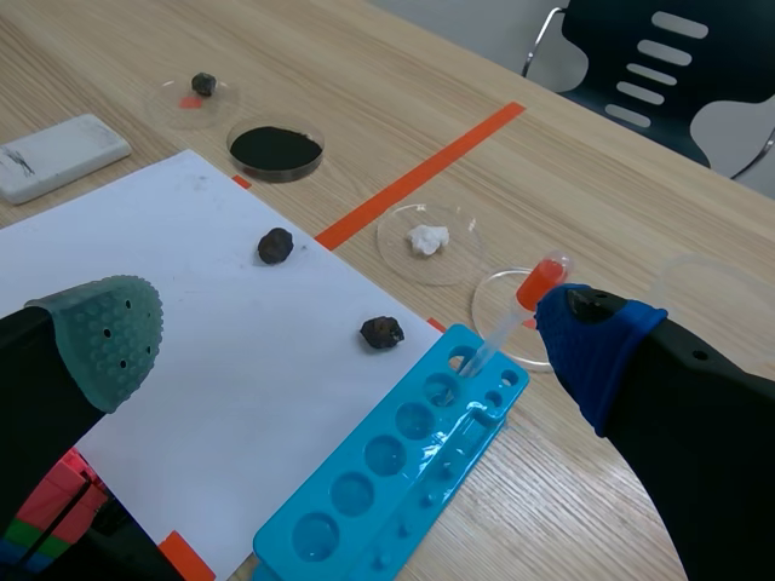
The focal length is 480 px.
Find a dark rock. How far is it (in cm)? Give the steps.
Location: (383, 333)
Edges: (368, 342), (397, 322)
Span in pixels = √((397 − 368)² + (342 − 322)²) = 35 px
Physical span ≈ 2.4 cm
Distance from the camera = focal length × physical span ÷ span in pixels = 480 × 2.4 ÷ 35 = 32.9 cm
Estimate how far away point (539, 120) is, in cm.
54.1
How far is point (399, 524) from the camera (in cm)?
20.8
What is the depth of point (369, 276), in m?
0.37
